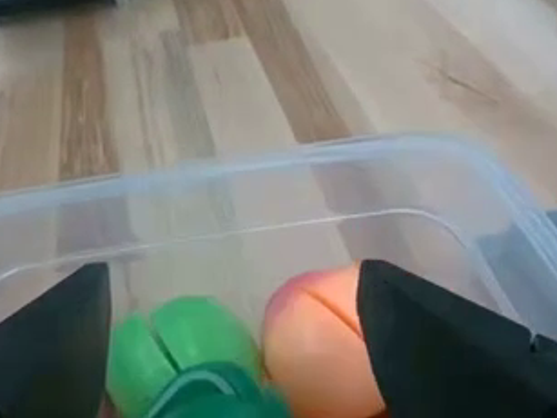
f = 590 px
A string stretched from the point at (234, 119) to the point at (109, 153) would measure 3.0 in.
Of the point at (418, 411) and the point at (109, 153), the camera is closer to the point at (418, 411).
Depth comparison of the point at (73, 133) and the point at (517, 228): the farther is the point at (73, 133).
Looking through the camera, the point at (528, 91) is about 13.9 in away.
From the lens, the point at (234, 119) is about 13.5 in away.
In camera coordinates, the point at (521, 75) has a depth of 14.4 in.
